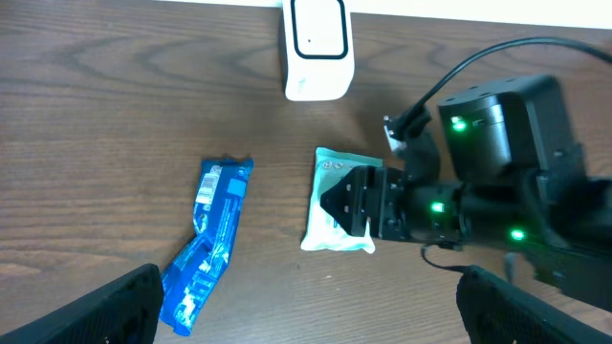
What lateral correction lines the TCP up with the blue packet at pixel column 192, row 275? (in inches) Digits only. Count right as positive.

-4.5

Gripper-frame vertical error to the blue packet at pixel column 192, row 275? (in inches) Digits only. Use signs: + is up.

-6.0

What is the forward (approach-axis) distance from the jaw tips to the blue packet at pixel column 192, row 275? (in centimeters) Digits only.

15.7

